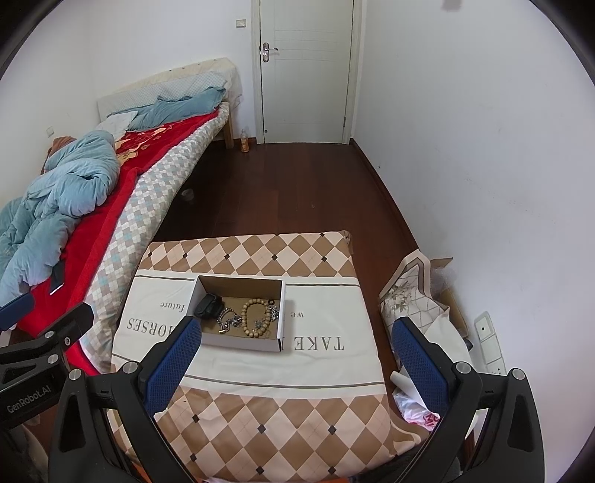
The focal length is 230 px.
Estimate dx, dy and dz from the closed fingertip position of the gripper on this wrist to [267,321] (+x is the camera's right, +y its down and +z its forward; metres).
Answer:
(-0.057, 0.101, 0.309)

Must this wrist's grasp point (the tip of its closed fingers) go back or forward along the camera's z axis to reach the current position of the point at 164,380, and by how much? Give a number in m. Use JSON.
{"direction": "back", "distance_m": 0.063}

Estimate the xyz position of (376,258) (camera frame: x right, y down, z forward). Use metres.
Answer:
(0.424, 0.030, 1.153)

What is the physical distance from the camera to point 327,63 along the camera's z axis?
1.49 metres

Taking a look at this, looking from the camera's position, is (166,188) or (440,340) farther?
(166,188)

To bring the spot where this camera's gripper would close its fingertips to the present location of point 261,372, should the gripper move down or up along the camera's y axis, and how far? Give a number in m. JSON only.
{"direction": "down", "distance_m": 0.182}

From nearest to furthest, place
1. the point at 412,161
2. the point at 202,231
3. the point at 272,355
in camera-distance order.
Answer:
the point at 272,355
the point at 412,161
the point at 202,231

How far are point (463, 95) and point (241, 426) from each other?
3.964 ft

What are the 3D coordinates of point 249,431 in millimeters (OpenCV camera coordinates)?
(-79, 305, 297)

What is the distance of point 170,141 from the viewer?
1.03 meters

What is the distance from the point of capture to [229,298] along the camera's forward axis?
1.562ft

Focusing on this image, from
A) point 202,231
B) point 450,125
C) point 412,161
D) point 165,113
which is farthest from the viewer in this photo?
point 165,113

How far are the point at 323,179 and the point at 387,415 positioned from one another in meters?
1.57

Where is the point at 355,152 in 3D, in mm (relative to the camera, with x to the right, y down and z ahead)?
(566, -955, 1997)

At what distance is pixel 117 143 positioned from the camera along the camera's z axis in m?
1.25

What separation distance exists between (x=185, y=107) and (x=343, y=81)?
138.9 centimetres

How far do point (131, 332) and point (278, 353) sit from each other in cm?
34.0

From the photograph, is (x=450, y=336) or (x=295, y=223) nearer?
(x=450, y=336)

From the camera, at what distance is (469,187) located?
2.162ft

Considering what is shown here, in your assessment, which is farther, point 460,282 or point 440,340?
point 460,282

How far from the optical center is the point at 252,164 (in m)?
1.80

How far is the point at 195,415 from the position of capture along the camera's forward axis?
305mm

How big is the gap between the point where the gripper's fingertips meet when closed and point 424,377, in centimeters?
7.8

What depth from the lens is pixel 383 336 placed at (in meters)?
0.85

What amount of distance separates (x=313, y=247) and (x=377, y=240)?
78.4cm

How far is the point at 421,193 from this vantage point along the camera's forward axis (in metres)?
1.01

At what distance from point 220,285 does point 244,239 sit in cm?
17.5
